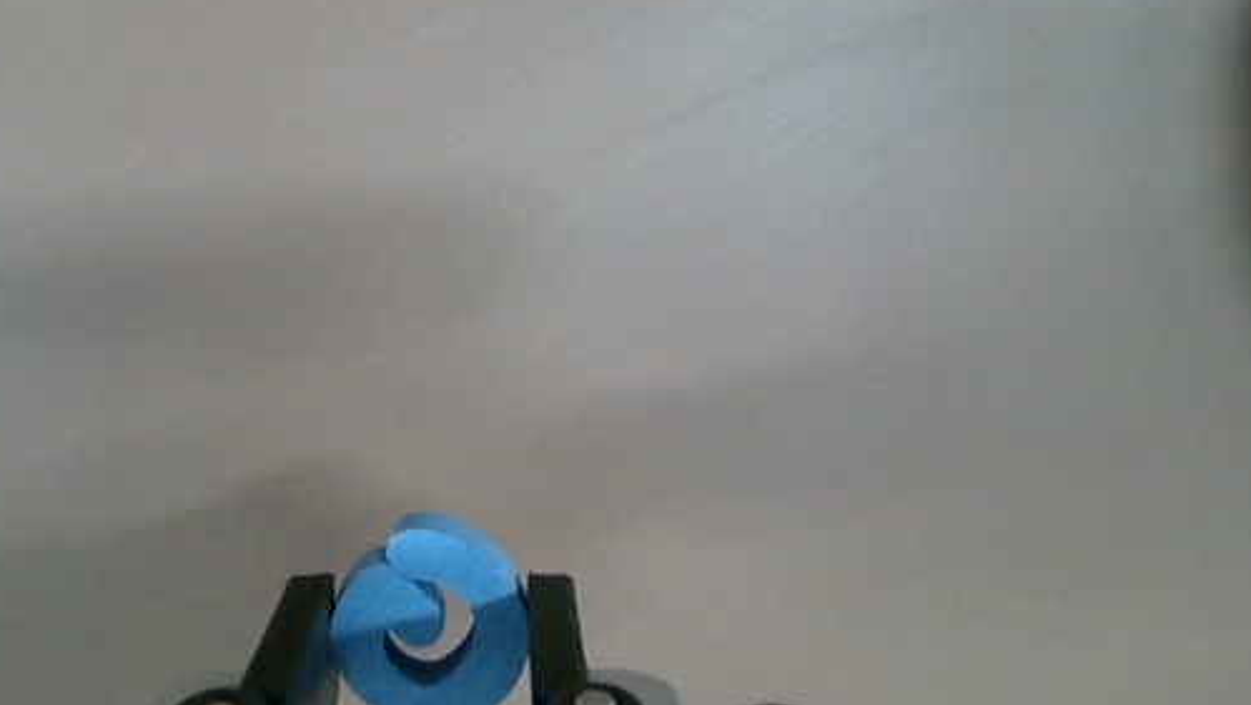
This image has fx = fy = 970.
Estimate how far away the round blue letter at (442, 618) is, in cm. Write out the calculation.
Actual size ≈ 3.1 cm
Endpoints: (362, 699), (504, 557)
Size in pixels = √((504 − 362)² + (699 − 557)²) = 201 px
Distance from the camera = focal length × actual size ÷ size in pixels = 970 × 3.1 ÷ 201 = 15.0 cm
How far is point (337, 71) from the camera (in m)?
0.219
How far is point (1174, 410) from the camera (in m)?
0.236
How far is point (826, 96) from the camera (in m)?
0.226
